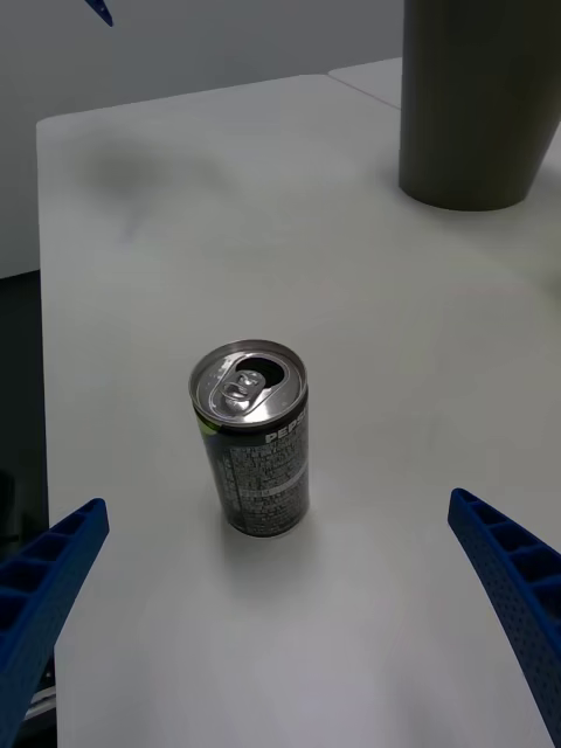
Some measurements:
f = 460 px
> Planning a pinch grasp on the can: how wide is it?
Roughly 47mm.
> What's the camera depth reading for the can?
Roughly 184mm.
